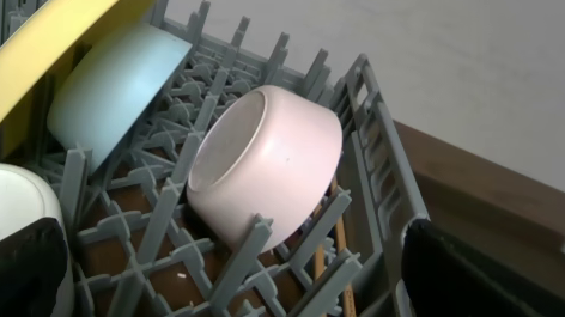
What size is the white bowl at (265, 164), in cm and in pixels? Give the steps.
True size ≈ 10.3 cm
Edges: (217, 234), (309, 102)
Apparent size = √((309 - 217)² + (234 - 102)²) = 161 px
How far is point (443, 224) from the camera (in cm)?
43.0
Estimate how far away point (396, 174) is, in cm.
30.0
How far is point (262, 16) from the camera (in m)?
0.590
